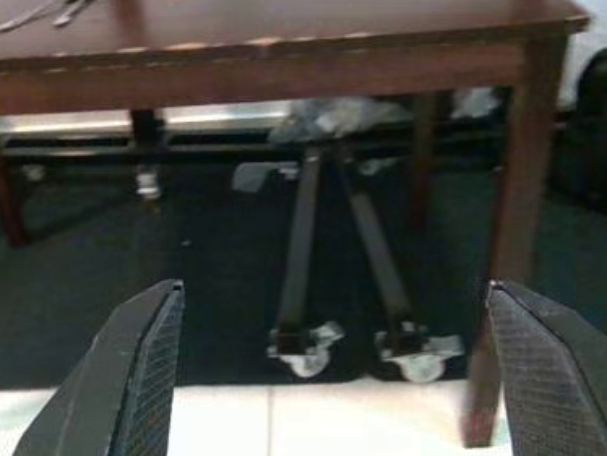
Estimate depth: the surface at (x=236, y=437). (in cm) Looks like 98.3 centimeters.
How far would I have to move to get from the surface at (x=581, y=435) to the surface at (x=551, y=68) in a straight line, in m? ~0.615 meters
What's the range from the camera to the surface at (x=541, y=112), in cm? Somewhere near 66.2 centimeters.
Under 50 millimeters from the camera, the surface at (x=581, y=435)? nope
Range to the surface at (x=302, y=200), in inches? Its depth is about 50.6 inches.
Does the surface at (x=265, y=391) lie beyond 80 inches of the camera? nope
